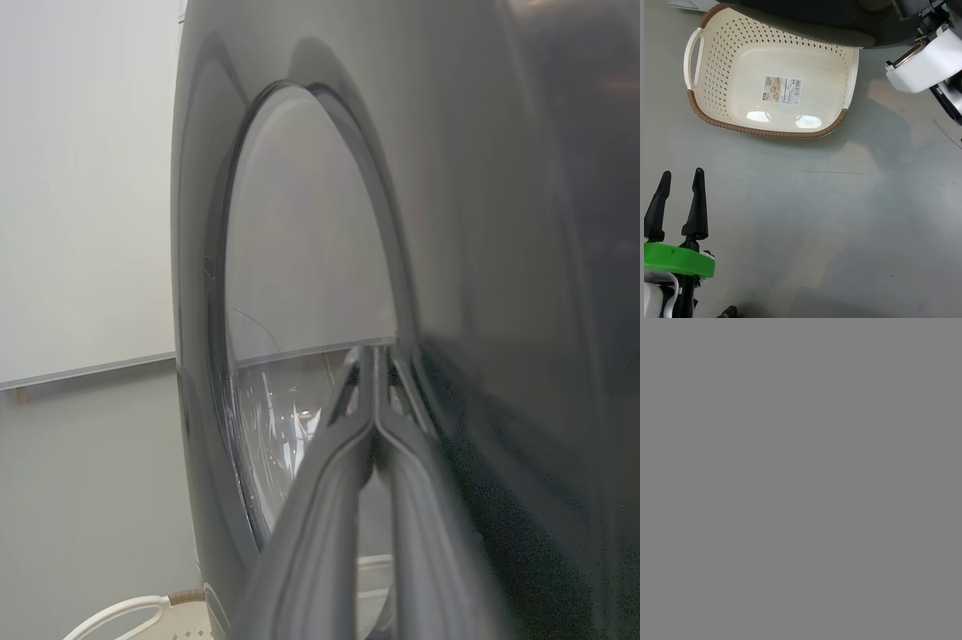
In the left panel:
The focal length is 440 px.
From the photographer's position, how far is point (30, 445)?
900 millimetres

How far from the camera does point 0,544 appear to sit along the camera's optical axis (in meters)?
0.66

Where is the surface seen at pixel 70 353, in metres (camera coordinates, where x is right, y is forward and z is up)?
(-0.579, 1.060, -0.078)

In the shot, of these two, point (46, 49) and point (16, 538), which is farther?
point (46, 49)

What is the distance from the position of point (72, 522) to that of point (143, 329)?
0.51 meters

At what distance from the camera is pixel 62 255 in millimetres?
970

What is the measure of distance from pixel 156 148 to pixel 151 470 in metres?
0.67

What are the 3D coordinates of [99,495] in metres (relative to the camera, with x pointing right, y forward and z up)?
(-0.371, 0.764, -0.297)

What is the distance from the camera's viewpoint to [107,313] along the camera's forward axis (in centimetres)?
106.4

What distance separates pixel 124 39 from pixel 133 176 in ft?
0.87

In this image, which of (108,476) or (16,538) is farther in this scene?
(108,476)

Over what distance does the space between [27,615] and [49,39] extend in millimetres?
930

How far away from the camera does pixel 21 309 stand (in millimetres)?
974

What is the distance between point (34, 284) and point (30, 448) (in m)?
0.34

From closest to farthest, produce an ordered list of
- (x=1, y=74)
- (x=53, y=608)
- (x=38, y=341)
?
1. (x=53, y=608)
2. (x=1, y=74)
3. (x=38, y=341)

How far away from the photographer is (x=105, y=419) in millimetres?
992

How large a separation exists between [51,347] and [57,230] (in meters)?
0.27

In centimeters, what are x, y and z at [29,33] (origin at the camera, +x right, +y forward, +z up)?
(-52.3, 79.8, 51.6)

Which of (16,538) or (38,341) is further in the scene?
(38,341)

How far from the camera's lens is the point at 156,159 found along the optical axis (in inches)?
38.62

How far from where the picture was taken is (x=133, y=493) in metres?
0.77

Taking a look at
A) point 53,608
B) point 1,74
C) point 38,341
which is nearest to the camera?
point 53,608

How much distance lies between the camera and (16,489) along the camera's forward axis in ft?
2.53
